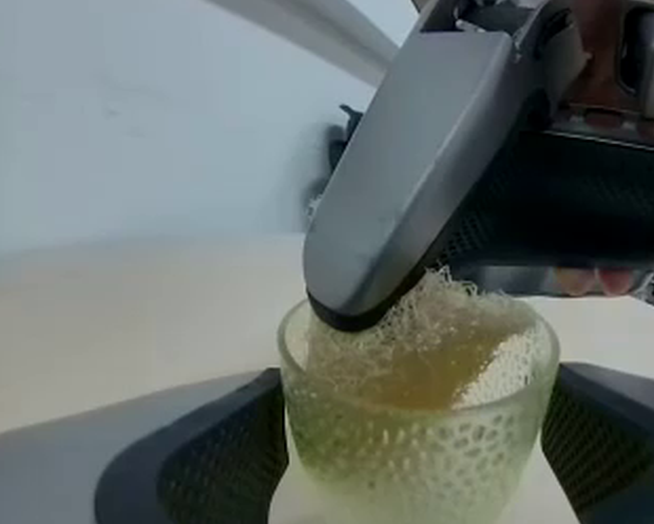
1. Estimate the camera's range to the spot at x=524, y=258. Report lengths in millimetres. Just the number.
91
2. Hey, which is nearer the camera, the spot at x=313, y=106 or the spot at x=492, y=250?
spot at x=492, y=250
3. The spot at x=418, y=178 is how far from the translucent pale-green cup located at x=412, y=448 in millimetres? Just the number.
53
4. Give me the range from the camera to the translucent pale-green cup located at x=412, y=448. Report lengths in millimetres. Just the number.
46
